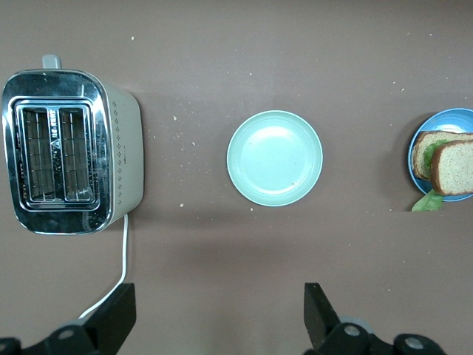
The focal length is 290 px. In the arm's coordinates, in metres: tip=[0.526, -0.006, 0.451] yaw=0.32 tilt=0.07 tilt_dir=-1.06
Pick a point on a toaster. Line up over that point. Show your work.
Toaster: at (72, 134)
Where the gripper would land: (231, 177)
Offset right in the picture ≈ -0.241 m
Offset up in the picture ≈ 0.092 m
Picture right, in the arm's axes = (cos(yaw), sin(yaw)) = (cos(0.32), sin(0.32)) = (0.949, 0.315)
Picture up, in the arm's axes = (-sin(yaw), cos(yaw)) = (-0.315, 0.949)
Move = offset right × picture right + offset up × picture up = -0.241 × (0.949, 0.315) + 0.092 × (-0.315, 0.949) = (-0.258, 0.011) m
New position = tip + move = (0.526, -0.006) + (-0.258, 0.011) = (0.268, 0.005) m
Distance to move = √((-0.258)² + 0.011²) = 0.258 m
Already lined up (within 0.02 m)? 0.258 ≥ 0.02, so no
